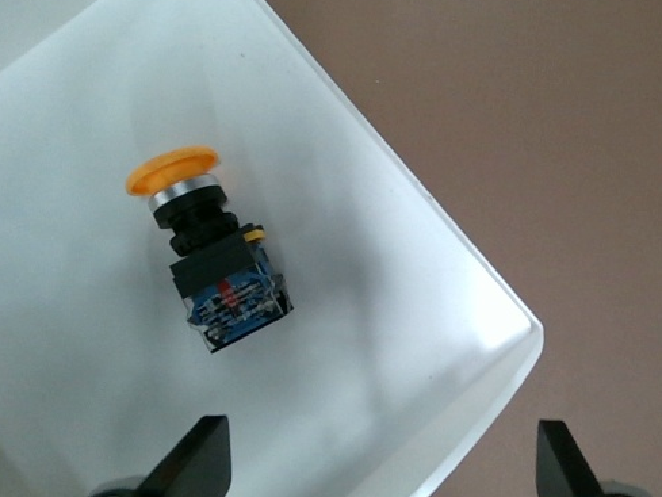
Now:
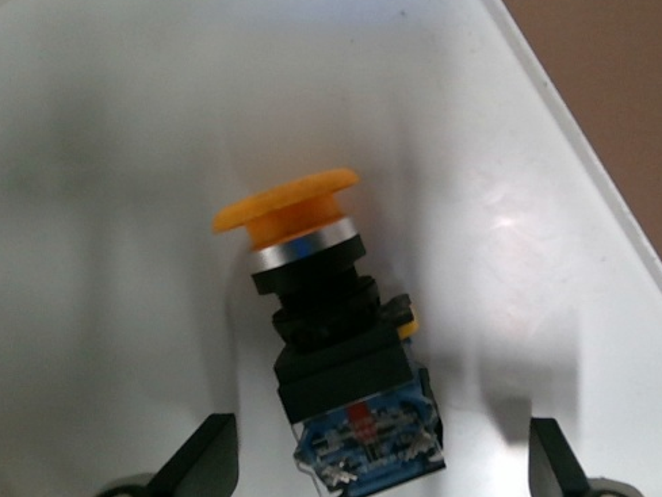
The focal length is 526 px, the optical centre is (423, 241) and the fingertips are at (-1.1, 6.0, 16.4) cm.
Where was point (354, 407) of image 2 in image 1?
[220, 284]
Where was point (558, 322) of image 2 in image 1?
[366, 231]
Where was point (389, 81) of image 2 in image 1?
[237, 95]
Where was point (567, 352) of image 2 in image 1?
[375, 249]
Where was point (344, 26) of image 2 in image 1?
[206, 66]
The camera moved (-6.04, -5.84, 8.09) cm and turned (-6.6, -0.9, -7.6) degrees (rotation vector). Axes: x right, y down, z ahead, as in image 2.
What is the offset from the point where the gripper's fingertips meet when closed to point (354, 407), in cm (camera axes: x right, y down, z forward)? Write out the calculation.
Same point in image 1: (220, 284)
Lens distortion: small
With the camera's turn undone = (220, 284) rotated by (6.6, 0.9, 7.6) degrees = (230, 197)
Parallax in y = 197 - 407 = -210 px
Pixels from centre = 197 - 241 = -44 px
Depth = (focal length · move down - pixels from centre · move ahead) / parallax = (526 · (-5.84) - (-44) · 8.09) / (-210) = (-3071.84 - (-355.96)) / (-210) = -2715.88 / (-210) = 12.9 cm
Right of the camera = (x - centre x) · depth / focal length = (354 - 423) · 12.9 / 526 = -1.7 cm
Down from the camera = (y - centre y) · depth / focal length = (407 - 241) · 12.9 / 526 = 4.1 cm
Offset = (right, down, depth) - fingertips = (-1.7, 4.1, 12.9) - (-1.1, 6.0, 16.4) = (-0.6, -1.9, -3.5) cm
Would closing now pinch that exact spot? no
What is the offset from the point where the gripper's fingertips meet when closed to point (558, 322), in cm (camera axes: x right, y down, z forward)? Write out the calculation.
Same point in image 1: (366, 231)
Lens distortion: small
With the camera's turn undone = (366, 231) rotated by (6.6, 0.9, 7.6) degrees = (380, 163)
Parallax in x = 380 - 558 = -178 px
Pixels from centre = 380 - 423 = -43 px
Depth = (focal length · move right - pixels from centre · move ahead) / parallax = (526 · (-6.04) - (-43) · 8.09) / (-178) = (-3177.04 - (-347.87)) / (-178) = -2829.17 / (-178) = 15.9 cm
Right of the camera = (x - centre x) · depth / focal length = (558 - 423) · 15.9 / 526 = 4.1 cm
Down from the camera = (y - centre y) · depth / focal length = (322 - 241) · 15.9 / 526 = 2.4 cm
Offset = (right, down, depth) - fingertips = (4.1, 2.4, 15.9) - (-1.1, 6.0, 16.4) = (5.2, -3.6, -0.5) cm
Would closing now pinch that exact spot? no
